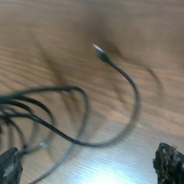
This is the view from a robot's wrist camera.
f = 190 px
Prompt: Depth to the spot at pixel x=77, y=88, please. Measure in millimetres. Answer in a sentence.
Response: From the lens, the spot at pixel x=77, y=88 is about 337 millimetres away.

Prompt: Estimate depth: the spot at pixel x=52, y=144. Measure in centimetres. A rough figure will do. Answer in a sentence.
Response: Relative to the camera, the spot at pixel x=52, y=144 sits at a depth of 34 centimetres.

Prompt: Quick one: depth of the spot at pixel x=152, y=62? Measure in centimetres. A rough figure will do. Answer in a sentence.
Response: The spot at pixel x=152, y=62 appears at a camera distance of 30 centimetres.

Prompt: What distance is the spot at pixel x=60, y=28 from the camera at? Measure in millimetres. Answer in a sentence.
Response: The spot at pixel x=60, y=28 is at a depth of 374 millimetres.

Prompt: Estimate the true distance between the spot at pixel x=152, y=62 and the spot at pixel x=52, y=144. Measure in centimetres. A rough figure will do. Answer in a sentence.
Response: The 3D distance between the spot at pixel x=152, y=62 and the spot at pixel x=52, y=144 comes to 21 centimetres.

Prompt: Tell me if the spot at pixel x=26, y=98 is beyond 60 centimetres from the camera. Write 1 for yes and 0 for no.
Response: 0

